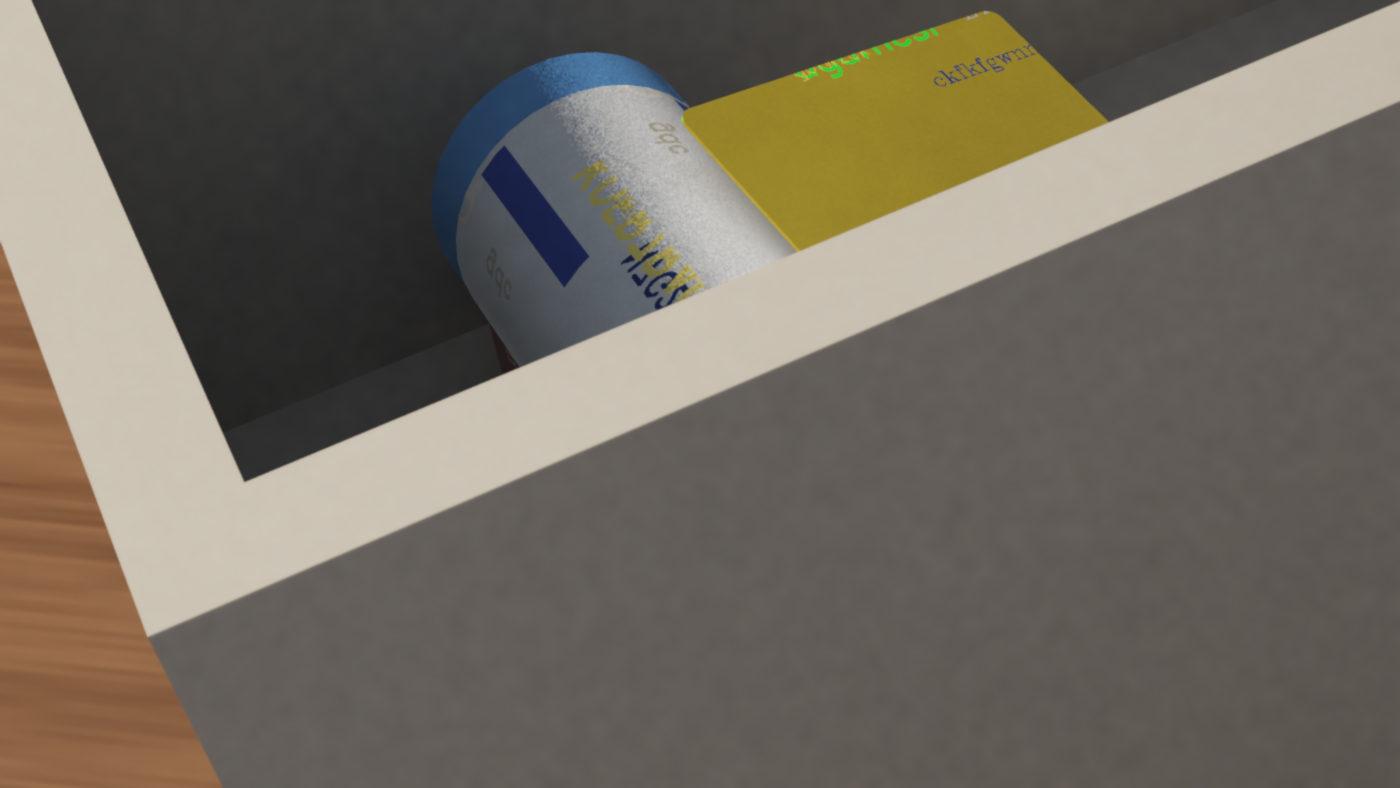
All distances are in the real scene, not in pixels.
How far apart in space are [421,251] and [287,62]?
0.066 metres

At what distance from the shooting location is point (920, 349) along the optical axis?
23.0cm

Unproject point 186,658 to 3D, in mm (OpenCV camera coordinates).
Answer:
(-49, 25, 212)

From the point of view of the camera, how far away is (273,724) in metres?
0.223

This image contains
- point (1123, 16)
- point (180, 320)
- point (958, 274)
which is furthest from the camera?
point (1123, 16)

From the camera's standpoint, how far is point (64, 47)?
0.445m

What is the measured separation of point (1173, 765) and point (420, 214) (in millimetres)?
257

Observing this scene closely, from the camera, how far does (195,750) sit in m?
0.470

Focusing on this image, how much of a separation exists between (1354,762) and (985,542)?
0.113 m

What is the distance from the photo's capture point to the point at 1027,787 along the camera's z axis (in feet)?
0.983

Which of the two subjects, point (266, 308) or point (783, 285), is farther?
point (266, 308)

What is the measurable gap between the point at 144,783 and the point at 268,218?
0.417ft

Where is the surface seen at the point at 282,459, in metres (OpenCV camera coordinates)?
(-0.099, 0.016, 0.521)

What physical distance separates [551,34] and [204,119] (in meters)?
0.080

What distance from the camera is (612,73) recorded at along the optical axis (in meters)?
0.453

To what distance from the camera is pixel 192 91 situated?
0.465 metres

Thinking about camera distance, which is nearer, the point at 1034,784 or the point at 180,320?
the point at 1034,784

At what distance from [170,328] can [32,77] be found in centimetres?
5.3

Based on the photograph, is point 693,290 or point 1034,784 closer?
point 1034,784

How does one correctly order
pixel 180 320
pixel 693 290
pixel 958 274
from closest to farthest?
1. pixel 958 274
2. pixel 693 290
3. pixel 180 320

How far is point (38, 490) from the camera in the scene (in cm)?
52.8

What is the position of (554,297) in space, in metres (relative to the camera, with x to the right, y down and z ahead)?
(-0.027, -0.018, 0.415)

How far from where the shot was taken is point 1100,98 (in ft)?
1.888
